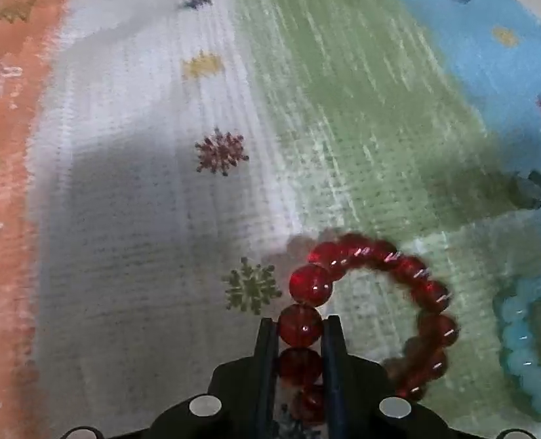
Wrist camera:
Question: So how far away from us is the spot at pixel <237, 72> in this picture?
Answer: 19.6 centimeters

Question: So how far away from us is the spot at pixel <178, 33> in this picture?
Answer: 21.1 centimeters

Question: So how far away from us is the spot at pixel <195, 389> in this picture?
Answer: 12.9 centimeters

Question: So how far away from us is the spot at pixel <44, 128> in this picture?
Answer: 17.8 centimeters

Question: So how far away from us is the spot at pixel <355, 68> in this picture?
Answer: 19.9 centimeters

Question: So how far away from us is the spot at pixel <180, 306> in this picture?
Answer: 14.2 centimeters

